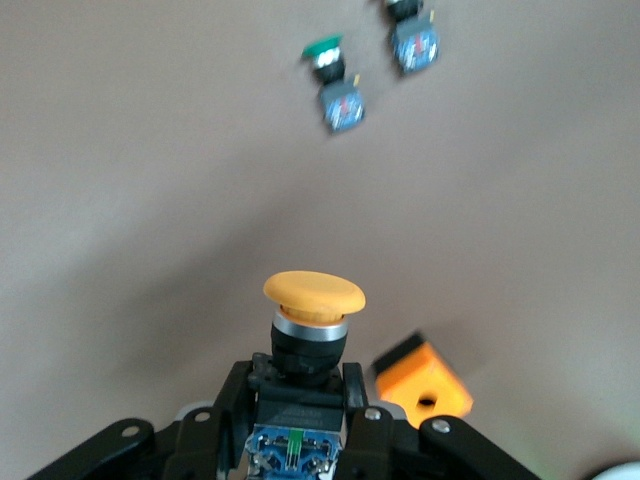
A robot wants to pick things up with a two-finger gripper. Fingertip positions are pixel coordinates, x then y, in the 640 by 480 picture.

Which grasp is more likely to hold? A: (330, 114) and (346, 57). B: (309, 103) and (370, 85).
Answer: B

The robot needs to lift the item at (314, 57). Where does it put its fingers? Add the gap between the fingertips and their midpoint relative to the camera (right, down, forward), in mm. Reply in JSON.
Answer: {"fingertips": [[306, 96], [367, 73]], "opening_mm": 60, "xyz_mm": [14, -148, 364]}

